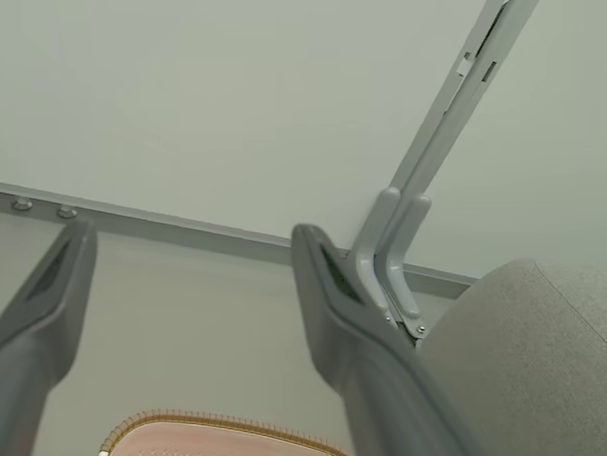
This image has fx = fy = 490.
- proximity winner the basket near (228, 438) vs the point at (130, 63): The basket near (228, 438).
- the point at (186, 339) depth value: 781 mm.
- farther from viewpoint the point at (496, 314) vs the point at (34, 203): The point at (34, 203).
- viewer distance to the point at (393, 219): 1023 mm.
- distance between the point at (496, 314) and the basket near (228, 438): 377 mm.
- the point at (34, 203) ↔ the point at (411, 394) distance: 992 mm.
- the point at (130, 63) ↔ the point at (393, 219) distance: 583 mm.
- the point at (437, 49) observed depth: 853 mm.
